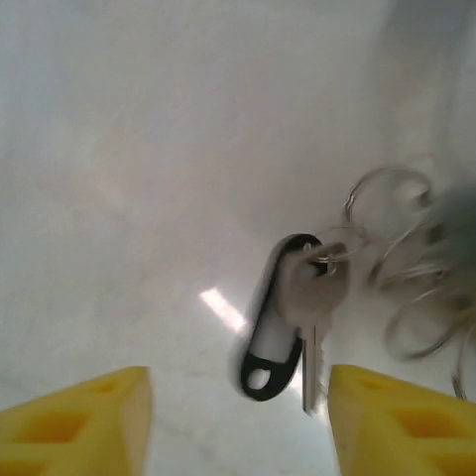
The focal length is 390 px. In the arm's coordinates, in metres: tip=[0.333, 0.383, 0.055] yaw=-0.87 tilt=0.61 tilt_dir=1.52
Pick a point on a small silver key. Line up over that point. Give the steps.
Small silver key: at (314, 298)
Going straight down, the gripper lands at: (294, 338)
Gap right in the image ≈ 0.007 m
Gap up in the image ≈ 0.015 m
Image right, in the arm's axes = (cos(yaw), sin(yaw)) = (cos(-0.87), sin(-0.87)) = (0.645, -0.764)
Image up, in the arm's axes = (-sin(yaw), cos(yaw)) = (0.764, 0.645)
Move = gap right · image right + gap up · image up = 0.007 · (0.645, -0.764) + 0.015 · (0.764, 0.645) = (0.016, 0.004) m
Target = tip + move = (0.333, 0.383) + (0.016, 0.004) = (0.349, 0.387) m
Length of the move = √(0.016² + 0.004²) = 0.016 m
Lined up before the move (within 0.02 m)? 0.016 < 0.02, so yes
